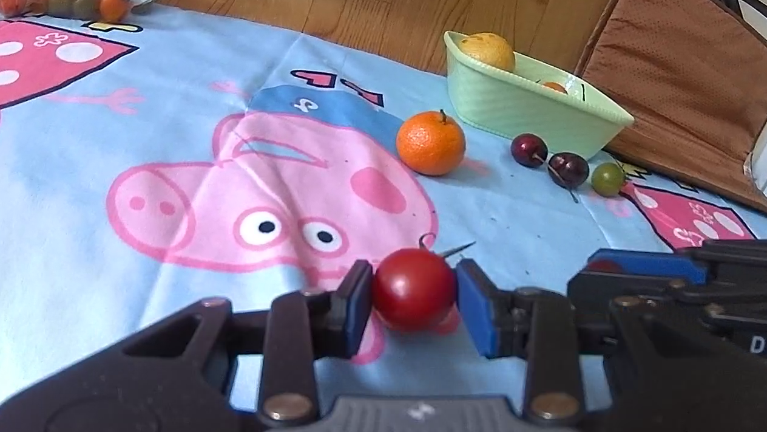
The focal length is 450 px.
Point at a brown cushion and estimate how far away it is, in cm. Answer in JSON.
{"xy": [683, 76], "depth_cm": 54.0}
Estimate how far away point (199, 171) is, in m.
0.203
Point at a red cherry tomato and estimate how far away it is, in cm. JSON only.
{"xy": [413, 287], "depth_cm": 14.4}
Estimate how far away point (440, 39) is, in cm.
52.2
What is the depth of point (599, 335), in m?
0.094
